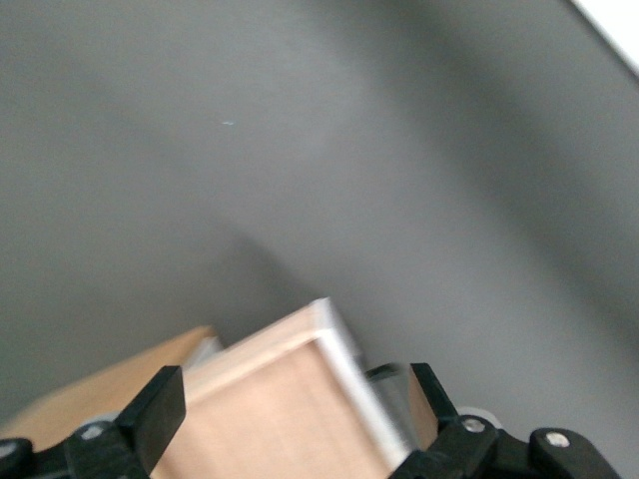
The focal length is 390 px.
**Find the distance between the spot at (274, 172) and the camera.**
~46.2cm

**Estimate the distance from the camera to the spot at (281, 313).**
~49.4cm

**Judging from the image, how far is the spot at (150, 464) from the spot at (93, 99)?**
~46.4cm

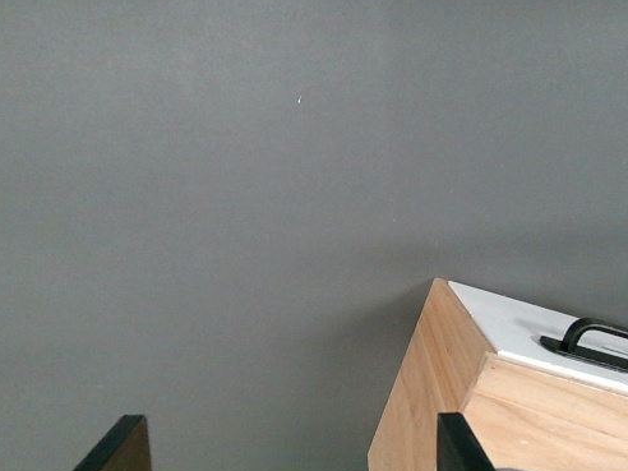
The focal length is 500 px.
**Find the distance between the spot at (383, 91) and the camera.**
~53.7cm

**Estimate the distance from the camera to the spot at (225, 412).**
~62.8cm

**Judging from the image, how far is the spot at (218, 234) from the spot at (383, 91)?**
~24.4cm

